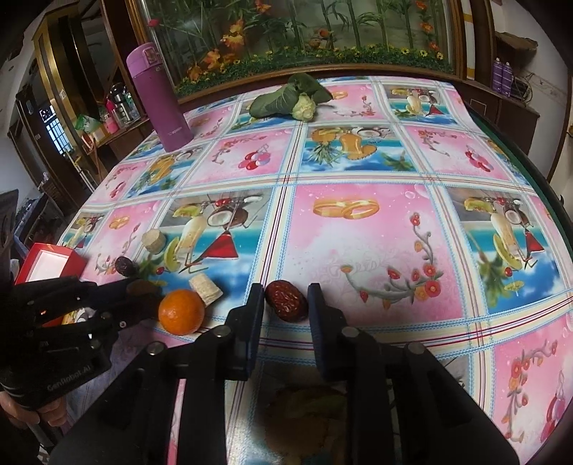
- If the wrinkled red date @ (289, 304) were nudged slightly to the right from the camera's view, would the wrinkled red date @ (289, 304) and the orange-brown fruit @ (182, 309) end up further apart or closer together?
= further apart
- To help a person at the camera spot the orange-brown fruit @ (182, 309), should I tell them it's left or right of the wrinkled red date @ (289, 304)?
= left
